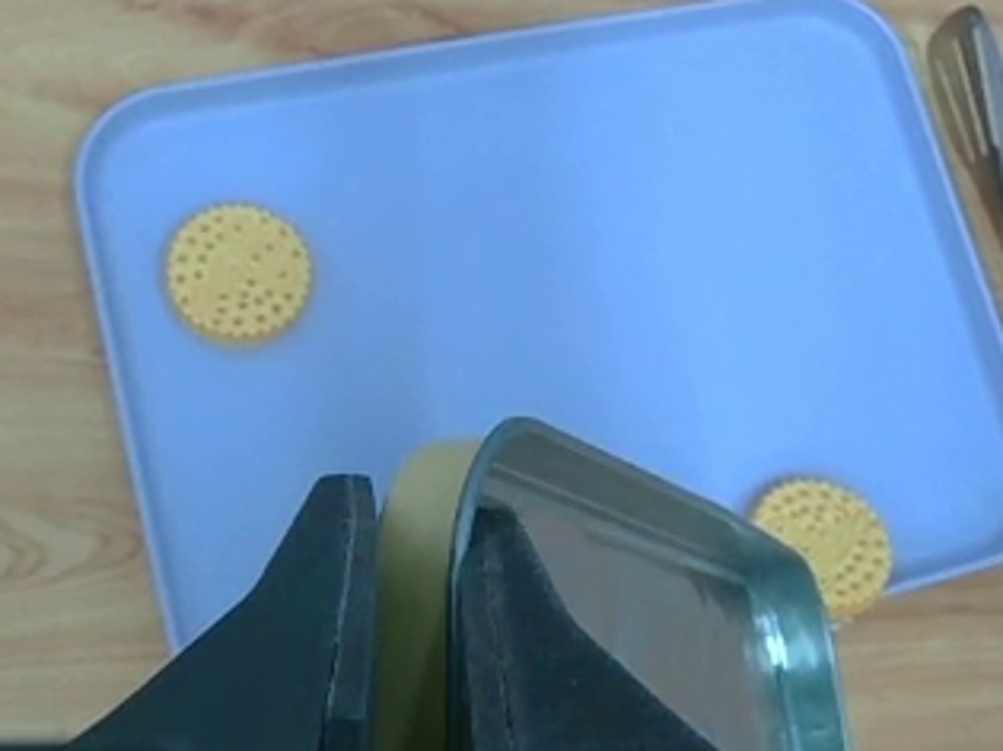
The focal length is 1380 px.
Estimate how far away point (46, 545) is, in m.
0.428
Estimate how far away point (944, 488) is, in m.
0.482
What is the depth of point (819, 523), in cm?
45.6
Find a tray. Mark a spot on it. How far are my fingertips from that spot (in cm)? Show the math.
Where the fingertips would meet: pixel (422, 529), depth ~ 14.9 cm
Tray: pixel (625, 202), depth ~ 48.9 cm
Forward = object depth - fingertip depth = 48.9 - 14.9 = 34.0 cm
Right of the fingertips ~ 7.1 cm
Down from the fingertips ~ -7.4 cm
Total distance = sqrt(forward**2 + right**2 + down**2) = sqrt(34.0**2 + 7.1**2 + (-7.4)**2) = 35.5 cm
